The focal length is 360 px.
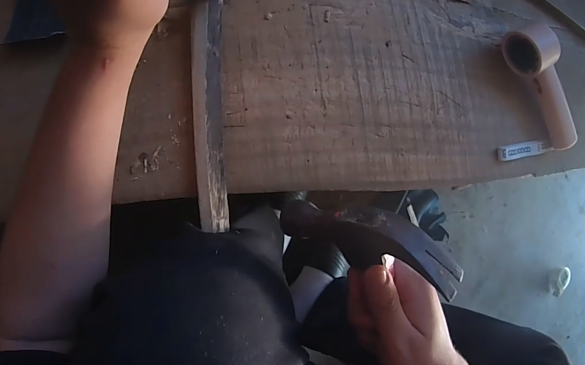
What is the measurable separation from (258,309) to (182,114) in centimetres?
20.4

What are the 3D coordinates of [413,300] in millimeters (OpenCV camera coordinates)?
(87, 82, 237)

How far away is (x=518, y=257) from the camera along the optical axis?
29.33 inches

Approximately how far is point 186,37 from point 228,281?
0.24m

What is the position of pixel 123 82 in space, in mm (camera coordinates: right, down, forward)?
(-97, -61, 187)

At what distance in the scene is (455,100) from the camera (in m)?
0.36

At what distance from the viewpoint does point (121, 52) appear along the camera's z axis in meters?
0.17

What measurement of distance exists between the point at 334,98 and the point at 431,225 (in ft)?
1.48

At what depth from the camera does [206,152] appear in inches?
11.87

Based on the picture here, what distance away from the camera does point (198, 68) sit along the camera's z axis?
0.30 m

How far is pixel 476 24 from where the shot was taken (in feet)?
1.23

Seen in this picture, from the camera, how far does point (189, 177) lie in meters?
0.31

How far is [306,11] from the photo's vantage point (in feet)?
1.10

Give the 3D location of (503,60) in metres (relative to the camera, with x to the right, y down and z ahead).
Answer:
(0.263, -0.160, 0.377)

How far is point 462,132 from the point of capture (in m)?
0.36
